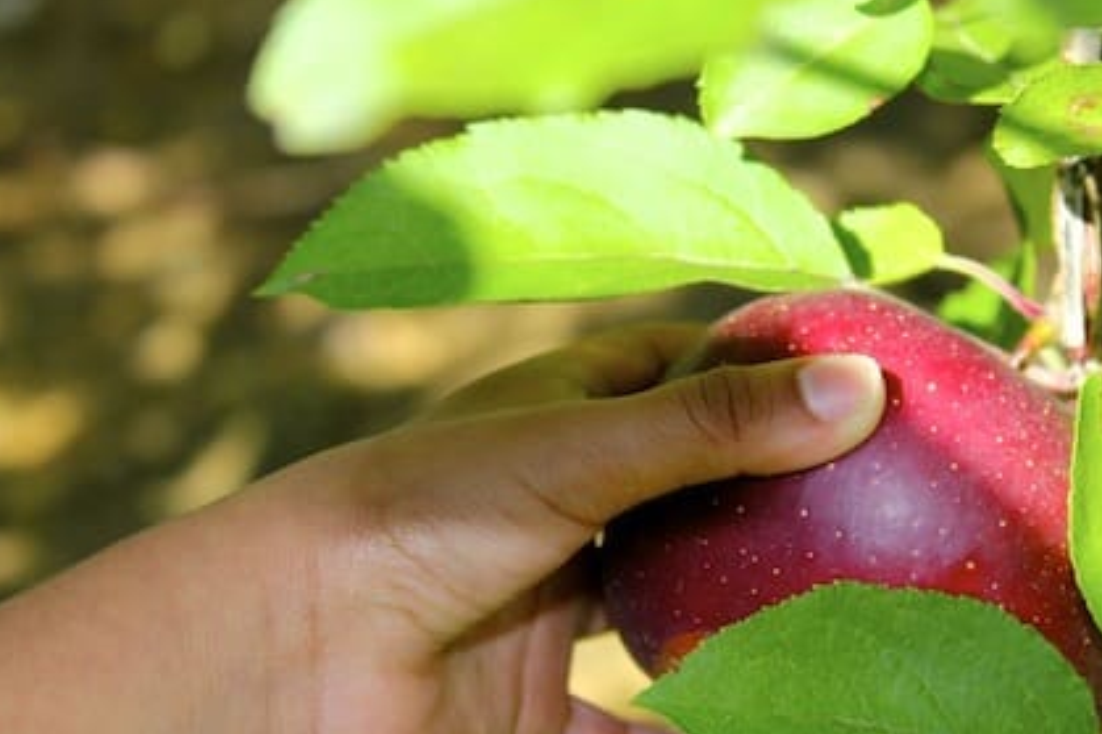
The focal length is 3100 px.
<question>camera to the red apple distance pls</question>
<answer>Looks like 17.5 in.</answer>
